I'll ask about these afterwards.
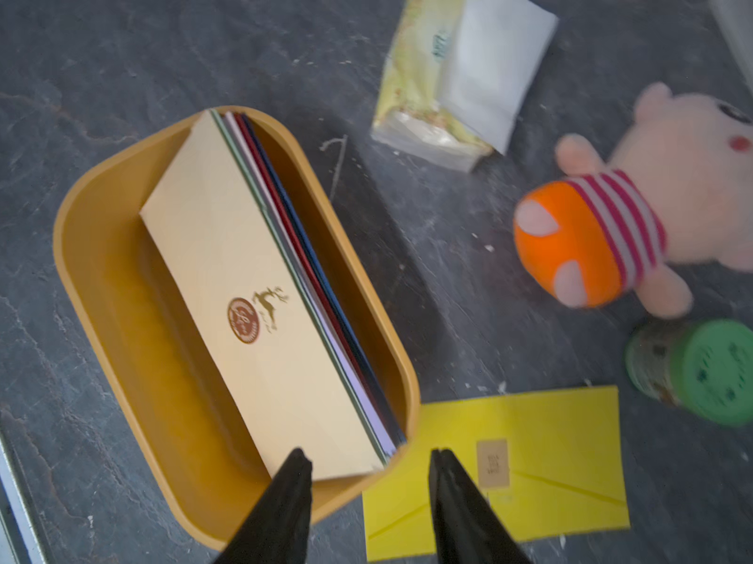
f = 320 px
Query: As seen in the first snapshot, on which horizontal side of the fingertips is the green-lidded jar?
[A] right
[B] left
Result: [A] right
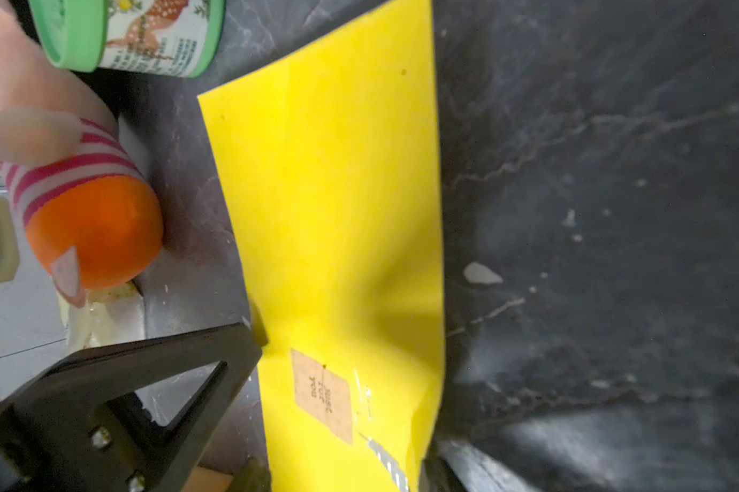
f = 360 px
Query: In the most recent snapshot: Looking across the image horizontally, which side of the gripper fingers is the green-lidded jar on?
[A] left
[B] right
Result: [A] left
